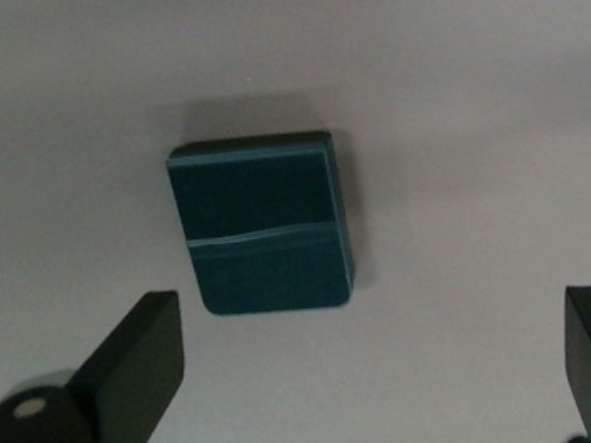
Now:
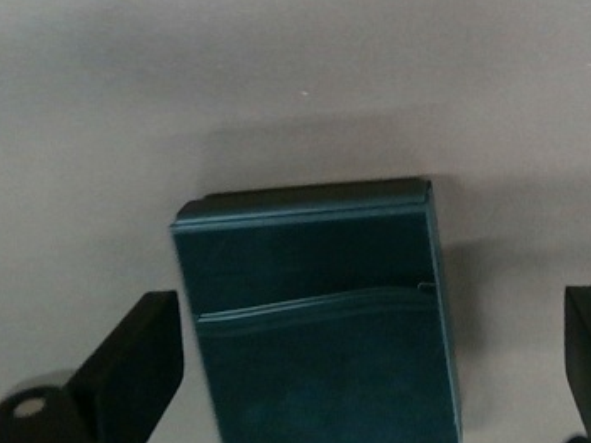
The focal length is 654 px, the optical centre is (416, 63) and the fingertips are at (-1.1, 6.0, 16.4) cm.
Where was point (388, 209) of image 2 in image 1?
[302, 151]
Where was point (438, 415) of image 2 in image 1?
[335, 275]
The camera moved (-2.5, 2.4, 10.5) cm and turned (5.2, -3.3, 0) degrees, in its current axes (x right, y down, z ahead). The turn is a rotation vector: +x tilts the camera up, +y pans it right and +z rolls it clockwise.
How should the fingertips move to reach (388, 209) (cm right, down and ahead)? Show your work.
In image 1: (302, 151)
Lens distortion: small
Without the rotation = (302, 151) rotated by (-5.2, 3.3, 0) degrees = (339, 211)
Shift in x = 339 - 388 = -49 px
Pixels from centre = 339 - 416 = -77 px
Depth = (focal length * move right - pixels from centre * move ahead) / shift = (654 * (-2.5) - (-77) * 10.5) / (-49) = (-1635 - (-808.5)) / (-49) = -826.5 / (-49) = 16.9 cm
Right of the camera = (x - centre x) * depth / focal length = (388 - 416) * 16.9 / 654 = -0.7 cm
Down from the camera = (y - centre y) * depth / focal length = (209 - 63) * 16.9 / 654 = 3.8 cm
Offset = (right, down, depth) - fingertips = (-0.7, 3.8, 16.9) - (-1.1, 6.0, 16.4) = (0.4, -2.2, 0.5) cm
Would closing now pinch that exact spot? no
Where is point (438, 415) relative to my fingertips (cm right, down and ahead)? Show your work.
In image 1: (335, 275)
Lens distortion: small
Without the rotation = (335, 275) rotated by (-5.2, 3.3, 0) degrees = (371, 341)
Shift in y = 341 - 415 = -74 px
Pixels from centre = 341 - 63 = 278 px
Depth = (focal length * move down - pixels from centre * move ahead) / shift = (654 * 2.4 - 278 * 10.5) / (-74) = (1569.6 - 2919) / (-74) = -1349.4 / (-74) = 18.2 cm
Right of the camera = (x - centre x) * depth / focal length = (438 - 416) * 18.2 / 654 = 0.6 cm
Down from the camera = (y - centre y) * depth / focal length = (415 - 63) * 18.2 / 654 = 9.8 cm
Offset = (right, down, depth) - fingertips = (0.6, 9.8, 18.2) - (-1.1, 6.0, 16.4) = (1.7, 3.8, 1.8) cm
Would closing now pinch that exact spot? no
